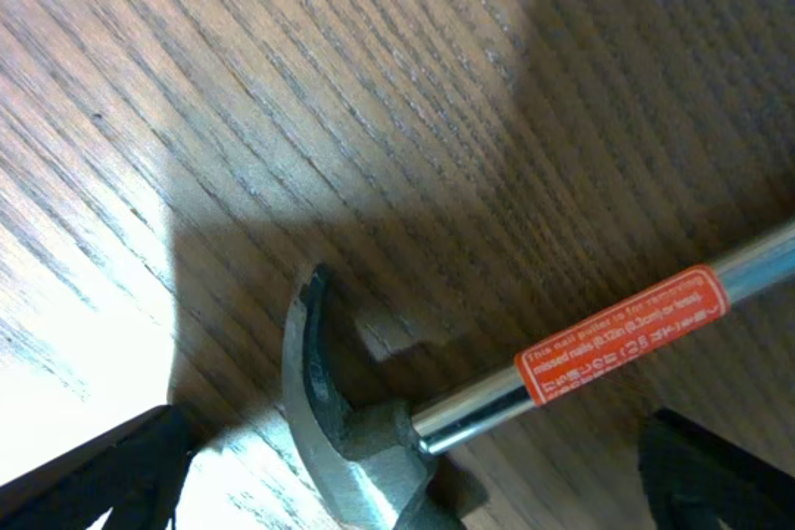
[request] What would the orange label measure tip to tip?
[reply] About 3.5cm.
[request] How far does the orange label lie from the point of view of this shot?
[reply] About 7.8cm.
